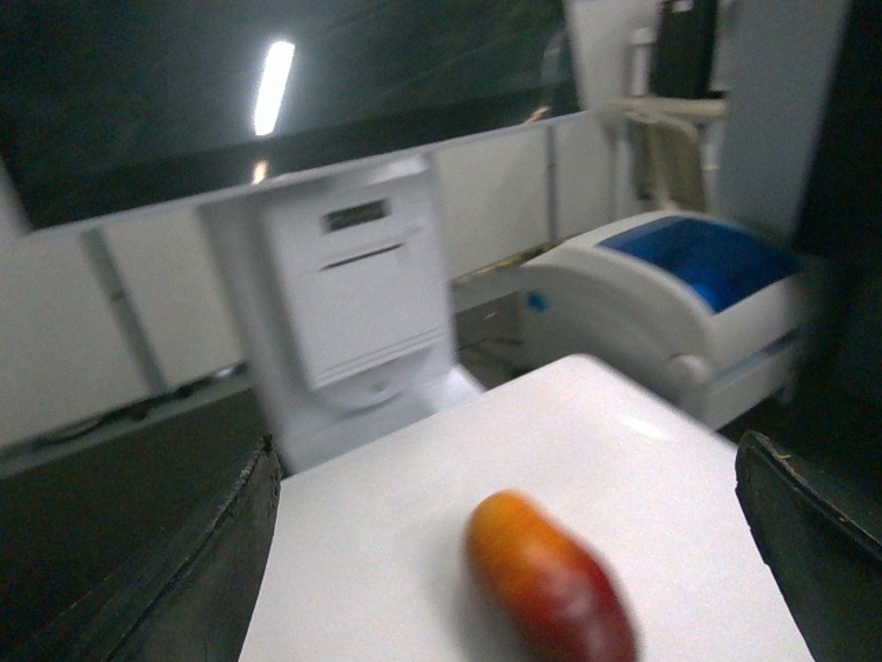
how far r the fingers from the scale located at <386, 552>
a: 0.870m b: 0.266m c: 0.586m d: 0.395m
b

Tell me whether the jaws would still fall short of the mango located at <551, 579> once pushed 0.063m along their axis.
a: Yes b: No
a

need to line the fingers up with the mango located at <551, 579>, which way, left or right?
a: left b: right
b

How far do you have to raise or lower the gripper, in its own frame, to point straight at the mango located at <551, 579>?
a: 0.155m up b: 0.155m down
b

